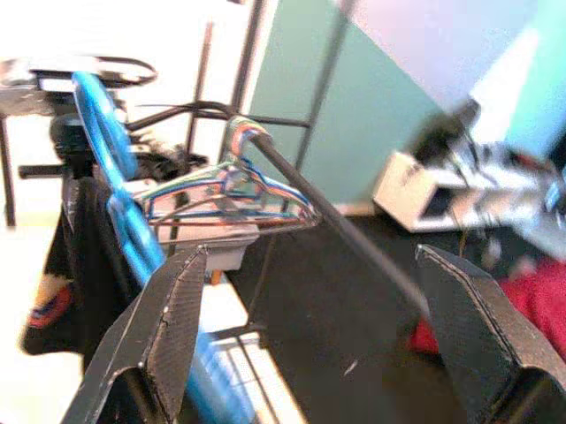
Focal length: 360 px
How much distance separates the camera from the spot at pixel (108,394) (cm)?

6.2 cm.

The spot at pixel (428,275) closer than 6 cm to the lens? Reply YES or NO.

NO.

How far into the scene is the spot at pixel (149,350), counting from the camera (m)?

0.069 m.

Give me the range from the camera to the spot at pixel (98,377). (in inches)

2.5 in.

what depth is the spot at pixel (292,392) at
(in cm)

100.3 cm.

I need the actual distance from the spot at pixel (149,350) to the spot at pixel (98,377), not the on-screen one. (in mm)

9 mm.

